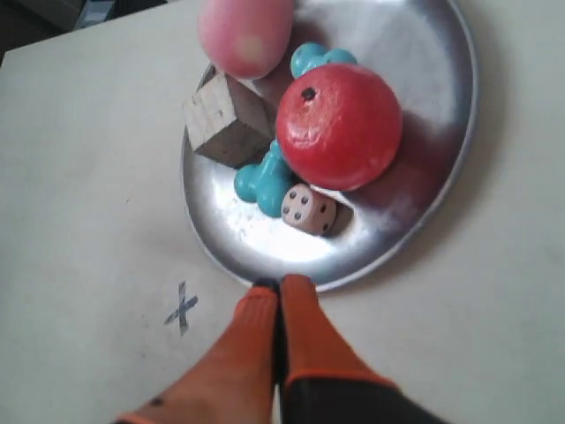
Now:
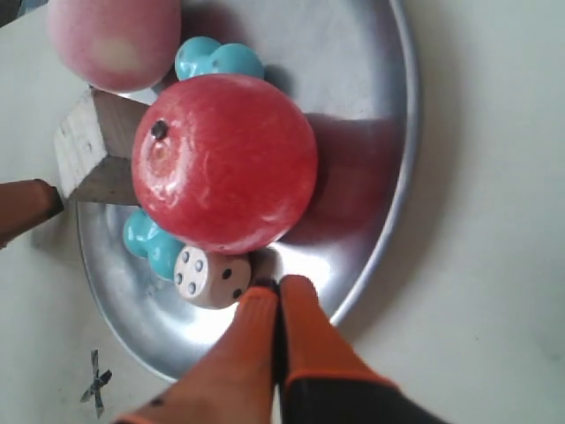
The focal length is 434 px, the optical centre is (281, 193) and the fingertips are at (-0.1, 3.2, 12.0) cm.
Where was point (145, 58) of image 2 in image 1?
[267, 55]
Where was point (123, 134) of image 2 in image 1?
[244, 107]
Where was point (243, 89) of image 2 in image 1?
[366, 74]
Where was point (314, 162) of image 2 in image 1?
[398, 137]
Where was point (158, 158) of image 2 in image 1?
[304, 112]
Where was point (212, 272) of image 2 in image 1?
[315, 204]
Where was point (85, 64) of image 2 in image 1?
[226, 53]
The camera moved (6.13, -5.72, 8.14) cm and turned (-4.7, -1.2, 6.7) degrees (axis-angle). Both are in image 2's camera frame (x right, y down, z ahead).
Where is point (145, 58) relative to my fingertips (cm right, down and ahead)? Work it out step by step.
In image 1: (267, 55)
Lens distortion: small
Without the rotation = (267, 55) rotated by (4.7, 1.2, -6.7) degrees = (257, 17)
Disparity in x = 257 - 145 = 112 px
Pixels from centre = 257 - 281 = -24 px
Depth = (focal length × move right - pixels from centre × move ahead) / disparity = (434 × 6.13 - (-24) × 8.14) / 112 = (2660.42 - (-195.36)) / 112 = 2855.78 / 112 = 25.5 cm
Right of the camera = (x - centre x) × depth / focal length = (145 - 281) × 25.5 / 434 = -8.0 cm
Down from the camera = (y - centre y) × depth / focal length = (58 - 193) × 25.5 / 434 = -7.9 cm
From the fingertips = (right, down, depth) - fingertips = (-8.0, -7.9, 25.5) - (-0.1, 3.2, 12.0) = (-7.9, -11.1, 13.5) cm
Between the fingers? no
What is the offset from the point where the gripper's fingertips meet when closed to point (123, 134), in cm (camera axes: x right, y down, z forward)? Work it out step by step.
In image 1: (244, 107)
Lens distortion: small
Without the rotation = (244, 107) rotated by (4.7, 1.2, -6.7) degrees = (240, 74)
Disparity in x = 240 - 123 = 117 px
Pixels from centre = 240 - 281 = -41 px
Depth = (focal length × move right - pixels from centre × move ahead) / disparity = (434 × 6.13 - (-41) × 8.14) / 117 = (2660.42 - (-333.74)) / 117 = 2994.16 / 117 = 25.6 cm
Right of the camera = (x - centre x) × depth / focal length = (123 - 281) × 25.6 / 434 = -9.3 cm
Down from the camera = (y - centre y) × depth / focal length = (134 - 193) × 25.6 / 434 = -3.5 cm
From the fingertips = (right, down, depth) - fingertips = (-9.3, -3.5, 25.6) - (-0.1, 3.2, 12.0) = (-9.2, -6.7, 13.6) cm
Between the fingers? no
